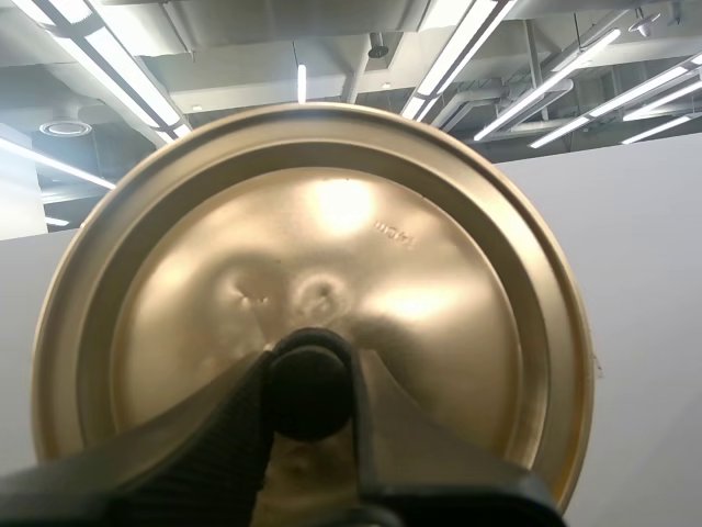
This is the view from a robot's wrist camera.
depth reading for the spot at 108,132 ... 3.35 m.
the spot at 655,374 camera range ... 0.52 m.
more distant of the lid at pixel 329,220 / the spot at 421,57 ... The spot at 421,57.
farther object (the spot at 446,26 | the spot at 78,144) ... The spot at 78,144.
camera range to the spot at 240,187 ... 0.16 m.
measured distance the spot at 421,57 to the lid at pixel 329,220 ... 3.35 m.
